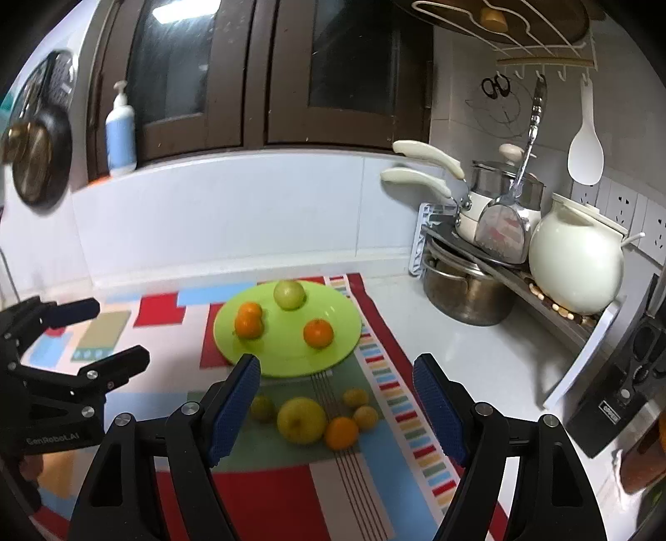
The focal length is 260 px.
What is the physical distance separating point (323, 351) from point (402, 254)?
308 millimetres

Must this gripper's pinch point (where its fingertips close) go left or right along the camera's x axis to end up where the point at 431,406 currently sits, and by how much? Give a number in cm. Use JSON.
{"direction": "right", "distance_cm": 3.7}

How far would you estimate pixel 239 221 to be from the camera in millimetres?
421

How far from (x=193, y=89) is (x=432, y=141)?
20.39 inches

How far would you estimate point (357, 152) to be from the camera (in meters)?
0.449

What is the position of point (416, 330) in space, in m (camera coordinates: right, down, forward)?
(0.129, 0.072, 0.399)

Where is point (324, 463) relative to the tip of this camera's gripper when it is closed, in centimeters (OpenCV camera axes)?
(-1.4, 13.8, 7.9)

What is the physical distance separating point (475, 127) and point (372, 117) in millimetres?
225

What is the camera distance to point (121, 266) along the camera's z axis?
0.379 m

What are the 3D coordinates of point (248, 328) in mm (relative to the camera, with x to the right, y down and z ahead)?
(-120, 59, 333)

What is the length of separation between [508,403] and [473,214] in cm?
29.7

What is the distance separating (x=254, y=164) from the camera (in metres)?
0.378

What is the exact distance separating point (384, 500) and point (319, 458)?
79 mm

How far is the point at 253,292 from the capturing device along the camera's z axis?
43.2cm

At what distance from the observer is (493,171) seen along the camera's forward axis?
1.073 feet

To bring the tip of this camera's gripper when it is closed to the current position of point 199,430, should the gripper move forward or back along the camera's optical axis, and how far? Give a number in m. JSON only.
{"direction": "back", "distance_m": 0.065}

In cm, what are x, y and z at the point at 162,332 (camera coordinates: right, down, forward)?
(-28.6, 7.6, 34.6)

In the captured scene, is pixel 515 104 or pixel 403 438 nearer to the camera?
pixel 403 438

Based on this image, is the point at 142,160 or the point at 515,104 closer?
the point at 515,104

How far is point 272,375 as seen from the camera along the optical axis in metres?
0.282

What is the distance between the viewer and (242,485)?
176 millimetres

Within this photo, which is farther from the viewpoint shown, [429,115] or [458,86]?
[429,115]

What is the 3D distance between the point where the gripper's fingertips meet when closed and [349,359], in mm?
218

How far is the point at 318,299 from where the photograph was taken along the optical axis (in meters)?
0.436

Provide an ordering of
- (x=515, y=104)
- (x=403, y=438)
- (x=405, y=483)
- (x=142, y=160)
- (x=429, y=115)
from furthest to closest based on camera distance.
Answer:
(x=429, y=115)
(x=142, y=160)
(x=515, y=104)
(x=403, y=438)
(x=405, y=483)

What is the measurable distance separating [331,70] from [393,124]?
0.574 ft

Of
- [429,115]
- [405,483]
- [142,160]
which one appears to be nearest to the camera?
[405,483]
